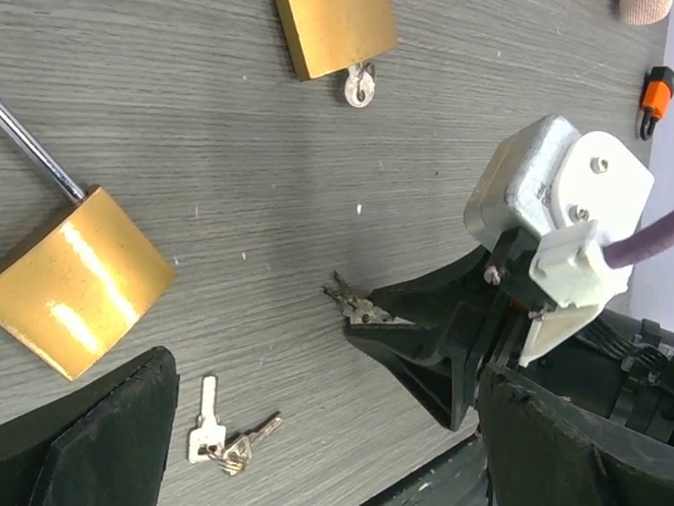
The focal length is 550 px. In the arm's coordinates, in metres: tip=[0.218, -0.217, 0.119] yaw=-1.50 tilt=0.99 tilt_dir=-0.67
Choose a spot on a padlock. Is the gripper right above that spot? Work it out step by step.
Padlock: pixel (85, 276)
Spot straight below the gripper: (142, 311)
Gap right in the image ≈ -0.029 m
Gap up in the image ≈ 0.019 m
Image right, in the arm's axes = (cos(yaw), sin(yaw)) = (cos(-1.50), sin(-1.50)) = (0.071, -0.997)
Image up, in the arm's axes = (-sin(yaw), cos(yaw)) = (0.997, 0.071)
Move = gap right × image right + gap up × image up = -0.029 × (0.071, -0.997) + 0.019 × (0.997, 0.071) = (0.017, 0.030) m
New position = tip + move = (0.218, -0.217) + (0.017, 0.030) = (0.235, -0.187) m
Length of the move = √(0.017² + 0.030²) = 0.034 m
Lined up (within 0.02 m)? 0.034 ≥ 0.02, so no
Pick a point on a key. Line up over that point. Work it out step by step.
Key: pixel (211, 432)
Spot straight below the gripper: (142, 311)
Gap right in the image ≈ 0.029 m
Gap up in the image ≈ -0.062 m
Image right, in the arm's axes = (cos(yaw), sin(yaw)) = (cos(-1.50), sin(-1.50)) = (0.071, -0.997)
Image up, in the arm's axes = (-sin(yaw), cos(yaw)) = (0.997, 0.071)
Move = gap right × image right + gap up × image up = 0.029 × (0.071, -0.997) + (-0.062) × (0.997, 0.071) = (-0.060, -0.033) m
New position = tip + move = (0.218, -0.217) + (-0.060, -0.033) = (0.158, -0.250) m
Length of the move = √((-0.060)² + (-0.033)²) = 0.068 m
Already lined up (within 0.02 m)? 0.068 ≥ 0.02, so no
